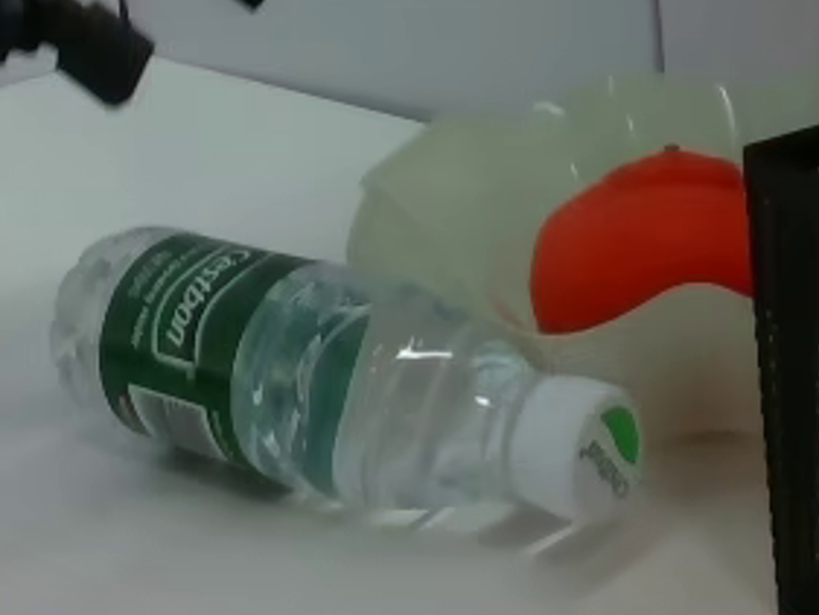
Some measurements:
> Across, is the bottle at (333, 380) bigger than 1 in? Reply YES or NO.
YES
